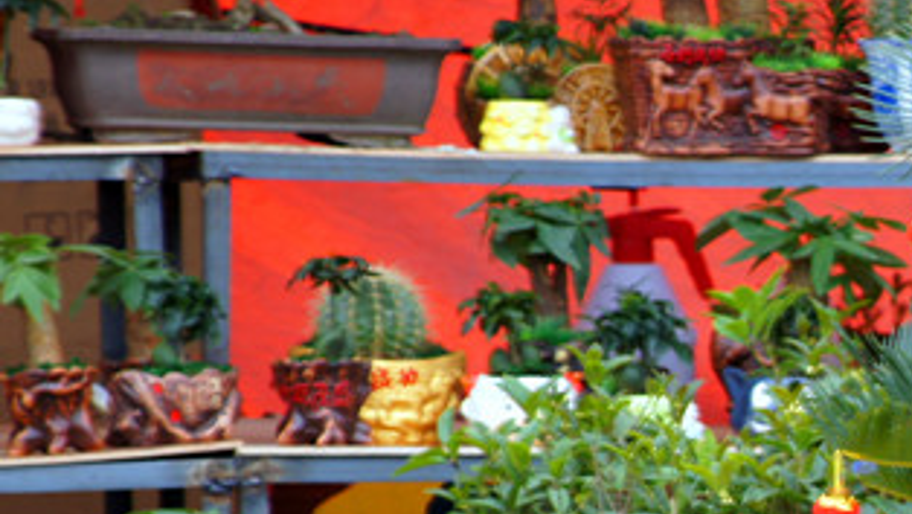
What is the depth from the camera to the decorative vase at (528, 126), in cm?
1583.0
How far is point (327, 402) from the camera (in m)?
15.668
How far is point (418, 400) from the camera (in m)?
15.694
